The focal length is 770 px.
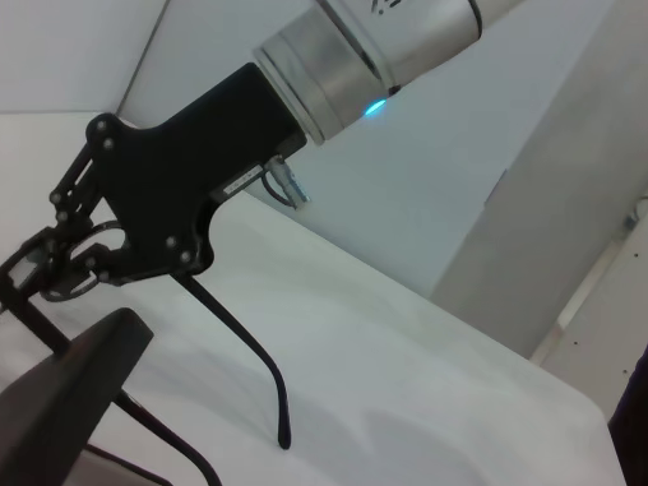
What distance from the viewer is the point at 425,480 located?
0.47 metres

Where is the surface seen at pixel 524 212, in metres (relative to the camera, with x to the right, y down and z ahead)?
(0.410, -0.063, 1.607)

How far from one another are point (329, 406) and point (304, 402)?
0.070 ft

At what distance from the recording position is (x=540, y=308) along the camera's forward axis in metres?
1.78

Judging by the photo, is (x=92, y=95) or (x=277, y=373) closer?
(x=277, y=373)

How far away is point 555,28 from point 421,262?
0.27 metres

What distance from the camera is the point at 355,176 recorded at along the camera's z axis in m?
0.83

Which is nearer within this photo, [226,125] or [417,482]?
[226,125]

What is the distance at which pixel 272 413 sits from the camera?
0.45m

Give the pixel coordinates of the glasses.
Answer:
(250, 339)

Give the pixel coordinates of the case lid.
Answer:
[40,426]

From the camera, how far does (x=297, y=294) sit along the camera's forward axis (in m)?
0.65

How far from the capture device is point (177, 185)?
33.0 cm

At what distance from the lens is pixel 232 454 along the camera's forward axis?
1.291 feet

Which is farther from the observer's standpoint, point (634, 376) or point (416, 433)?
point (634, 376)

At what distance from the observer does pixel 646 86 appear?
5.485 ft

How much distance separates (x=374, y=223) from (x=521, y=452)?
12.50 inches

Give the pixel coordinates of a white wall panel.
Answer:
[559, 198]

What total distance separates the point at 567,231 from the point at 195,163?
4.943 feet

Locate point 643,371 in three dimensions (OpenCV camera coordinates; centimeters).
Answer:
(45.2, 18.2, 113.3)
